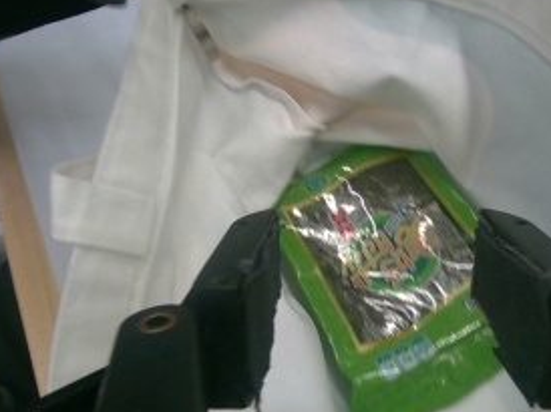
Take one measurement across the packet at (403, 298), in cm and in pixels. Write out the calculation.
Physical span ≈ 15.0 cm
Edge pixels: (346, 152), (445, 405)
Apparent span = sqrt((445 - 346)^2 + (405 - 152)^2) = 272 px
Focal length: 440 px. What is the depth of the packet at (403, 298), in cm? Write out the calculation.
Distance = focal length * physical span / apparent span = 440 * 15.0 / 272 = 24.3 cm
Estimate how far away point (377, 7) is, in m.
0.21
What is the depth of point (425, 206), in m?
0.25
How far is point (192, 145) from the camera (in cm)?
22.5
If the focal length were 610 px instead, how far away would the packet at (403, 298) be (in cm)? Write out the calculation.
Distance = focal length * physical span / apparent span = 610 * 15.0 / 272 = 33.6 cm
